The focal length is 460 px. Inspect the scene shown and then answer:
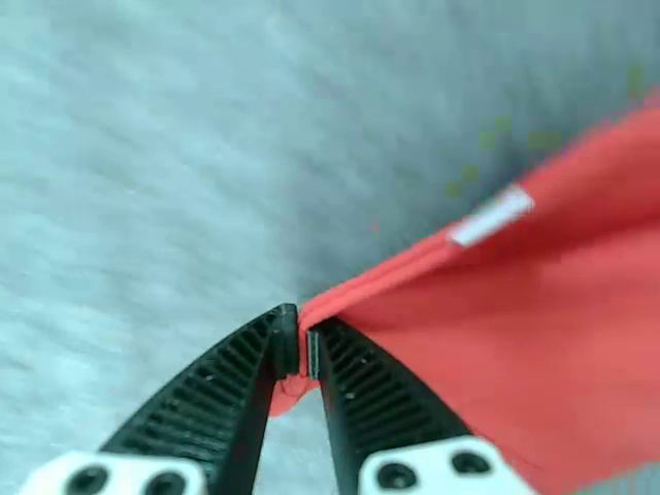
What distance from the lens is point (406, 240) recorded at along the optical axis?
0.127 meters

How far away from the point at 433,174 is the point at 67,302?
109 millimetres

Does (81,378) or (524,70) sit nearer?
(524,70)

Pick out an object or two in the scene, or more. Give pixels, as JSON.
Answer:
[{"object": "red hem", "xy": [413, 269]}]

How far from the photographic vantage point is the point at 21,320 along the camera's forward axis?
0.139m

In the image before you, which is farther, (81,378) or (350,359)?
(81,378)

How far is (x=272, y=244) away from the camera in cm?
12.8

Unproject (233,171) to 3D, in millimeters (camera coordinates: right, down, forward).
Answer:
(-24, -19, 117)

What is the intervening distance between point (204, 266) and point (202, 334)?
0.024 metres

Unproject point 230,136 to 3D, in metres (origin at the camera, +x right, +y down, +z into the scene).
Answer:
(-0.024, -0.027, 0.113)

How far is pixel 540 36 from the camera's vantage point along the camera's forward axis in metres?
0.103

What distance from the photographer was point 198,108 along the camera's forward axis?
10.9 cm

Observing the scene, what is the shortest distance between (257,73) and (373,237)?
0.167 feet

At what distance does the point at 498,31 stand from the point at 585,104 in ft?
0.093

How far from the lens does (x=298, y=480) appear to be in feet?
0.578

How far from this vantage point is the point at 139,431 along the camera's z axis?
84mm

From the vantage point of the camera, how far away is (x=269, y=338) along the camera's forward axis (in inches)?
4.39
